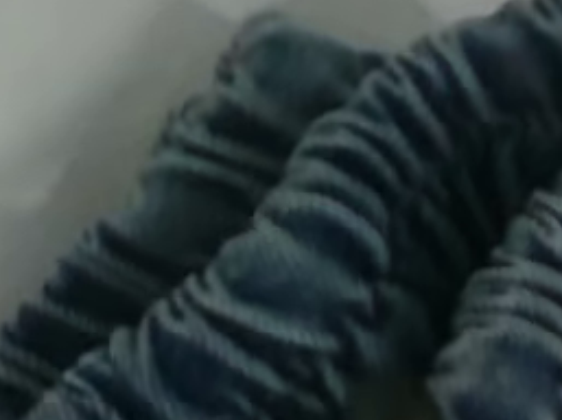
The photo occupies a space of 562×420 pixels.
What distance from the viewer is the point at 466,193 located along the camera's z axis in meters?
0.171

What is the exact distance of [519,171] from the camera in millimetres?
173

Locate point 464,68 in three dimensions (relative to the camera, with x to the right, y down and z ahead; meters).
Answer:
(0.023, -0.018, 0.171)

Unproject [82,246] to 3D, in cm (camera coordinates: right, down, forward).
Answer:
(-2.6, 0.5, 17.1)

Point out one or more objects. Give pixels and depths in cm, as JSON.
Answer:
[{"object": "ruched folds", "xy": [359, 248], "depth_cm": 16.1}]

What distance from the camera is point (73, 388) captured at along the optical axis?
0.511 ft

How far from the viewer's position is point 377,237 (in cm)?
16.2

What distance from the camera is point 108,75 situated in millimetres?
193

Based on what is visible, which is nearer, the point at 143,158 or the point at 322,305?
the point at 322,305

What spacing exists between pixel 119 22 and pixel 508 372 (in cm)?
7.9

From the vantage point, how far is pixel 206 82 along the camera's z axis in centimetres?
20.0

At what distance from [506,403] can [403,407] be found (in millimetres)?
34

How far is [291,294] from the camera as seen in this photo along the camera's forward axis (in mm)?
158

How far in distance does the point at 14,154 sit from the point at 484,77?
66 millimetres

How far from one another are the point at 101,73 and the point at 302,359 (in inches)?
2.30

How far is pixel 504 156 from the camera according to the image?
173 mm
